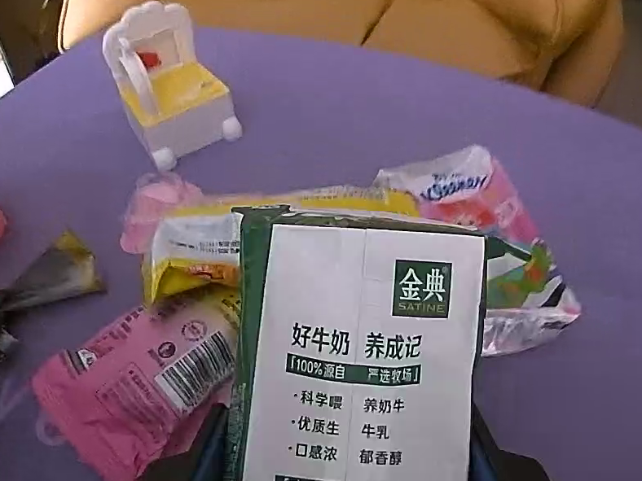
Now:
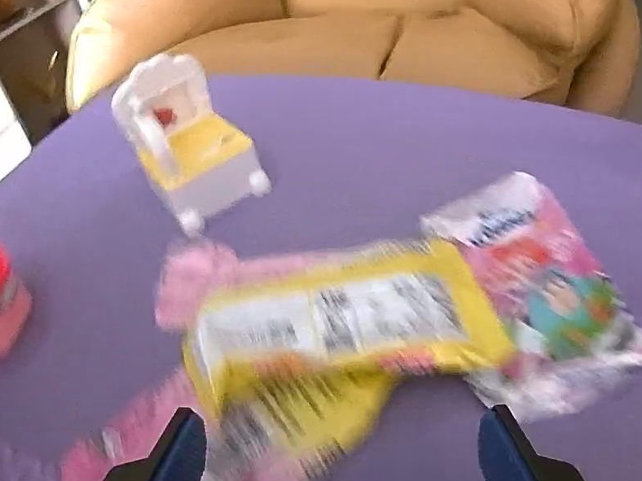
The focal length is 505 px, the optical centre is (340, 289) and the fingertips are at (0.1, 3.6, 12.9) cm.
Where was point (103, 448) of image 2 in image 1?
[79, 365]
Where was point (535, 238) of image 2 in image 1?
[481, 201]
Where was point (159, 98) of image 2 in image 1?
[146, 42]
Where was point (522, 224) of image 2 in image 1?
[471, 187]
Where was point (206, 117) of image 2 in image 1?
[189, 64]
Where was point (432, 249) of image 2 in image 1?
[386, 198]
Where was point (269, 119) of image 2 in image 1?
[249, 72]
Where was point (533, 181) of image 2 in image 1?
[486, 154]
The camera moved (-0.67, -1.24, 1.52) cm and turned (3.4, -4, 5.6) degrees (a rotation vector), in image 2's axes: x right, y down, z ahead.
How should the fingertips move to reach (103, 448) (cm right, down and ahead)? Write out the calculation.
Match in image 1: (79, 365)
Lens distortion: too large to triangulate
Depth by eye ~ 15.3 cm
Right of the camera ~ -8.1 cm
Down from the camera ~ 5.4 cm
Offset = (right, down, depth) - fingertips = (-8.1, 5.4, 15.3) - (0.1, 3.6, 12.9) = (-8.2, 1.8, 2.4) cm
Between the fingers? no
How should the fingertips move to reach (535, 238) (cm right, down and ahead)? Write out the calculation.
Match in image 1: (481, 201)
Lens distortion: too large to triangulate
Depth by eye ~ 19.7 cm
Right of the camera ~ 8.0 cm
Down from the camera ~ -2.1 cm
Offset = (right, down, depth) - fingertips = (8.0, -2.1, 19.7) - (0.1, 3.6, 12.9) = (7.9, -5.7, 6.8) cm
Between the fingers? no
